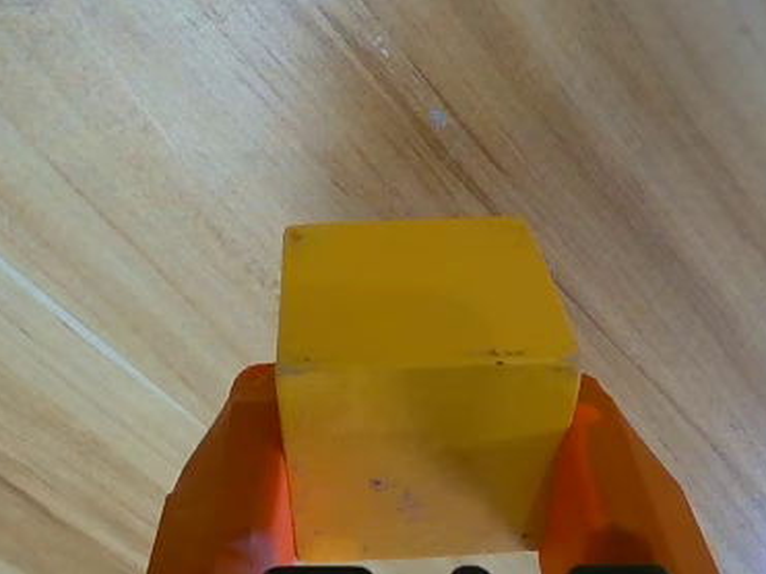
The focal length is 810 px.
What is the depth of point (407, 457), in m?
0.121
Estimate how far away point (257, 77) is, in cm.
16.3
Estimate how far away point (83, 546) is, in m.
0.246
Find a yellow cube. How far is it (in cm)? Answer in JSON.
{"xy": [428, 347], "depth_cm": 11.2}
